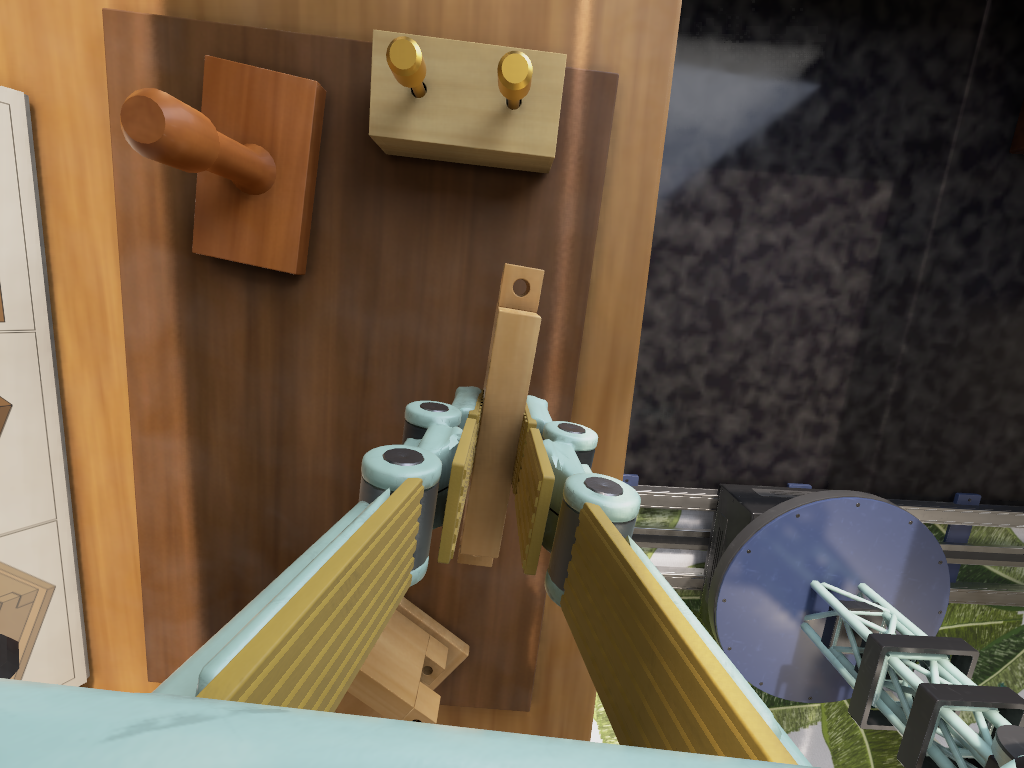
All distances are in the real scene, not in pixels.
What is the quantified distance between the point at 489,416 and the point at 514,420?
11mm

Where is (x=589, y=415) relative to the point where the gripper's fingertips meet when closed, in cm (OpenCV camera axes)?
(6.2, -0.2, 12.7)

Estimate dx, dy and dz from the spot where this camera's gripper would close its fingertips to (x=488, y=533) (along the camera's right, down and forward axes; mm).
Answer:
(-4, 41, 3)

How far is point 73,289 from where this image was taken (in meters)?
0.30

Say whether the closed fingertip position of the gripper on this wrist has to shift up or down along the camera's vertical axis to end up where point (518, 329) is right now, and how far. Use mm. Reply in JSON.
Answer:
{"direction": "up", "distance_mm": 46}

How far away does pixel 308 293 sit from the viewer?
29.6 cm

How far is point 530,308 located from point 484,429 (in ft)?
0.18

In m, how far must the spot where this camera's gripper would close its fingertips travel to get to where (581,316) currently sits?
0.13

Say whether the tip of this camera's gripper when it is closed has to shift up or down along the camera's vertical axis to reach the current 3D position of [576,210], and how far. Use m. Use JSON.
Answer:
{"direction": "up", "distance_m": 0.133}

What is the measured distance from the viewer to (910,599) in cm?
95.9

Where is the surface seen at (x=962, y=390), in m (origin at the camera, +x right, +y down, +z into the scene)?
(1.116, 0.016, 1.135)

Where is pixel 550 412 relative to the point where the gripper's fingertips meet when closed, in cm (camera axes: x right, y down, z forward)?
(3.3, -0.5, 11.6)

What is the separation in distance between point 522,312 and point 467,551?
0.352ft

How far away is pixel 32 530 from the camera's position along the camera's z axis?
31.5 cm

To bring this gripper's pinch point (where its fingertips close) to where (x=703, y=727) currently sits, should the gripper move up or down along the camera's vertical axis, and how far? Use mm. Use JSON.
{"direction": "down", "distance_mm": 26}

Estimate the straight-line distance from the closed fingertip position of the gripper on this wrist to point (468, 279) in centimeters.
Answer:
13.5

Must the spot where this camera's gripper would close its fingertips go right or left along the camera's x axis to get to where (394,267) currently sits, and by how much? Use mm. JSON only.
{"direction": "left", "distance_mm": 69}

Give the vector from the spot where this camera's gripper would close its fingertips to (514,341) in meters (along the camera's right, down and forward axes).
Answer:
(0.008, -0.041, -0.016)

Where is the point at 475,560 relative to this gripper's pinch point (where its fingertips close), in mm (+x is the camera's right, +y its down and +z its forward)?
(-12, 63, 28)

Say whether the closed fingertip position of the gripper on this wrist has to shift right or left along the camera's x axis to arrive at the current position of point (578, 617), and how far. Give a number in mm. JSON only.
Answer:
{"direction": "right", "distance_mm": 23}
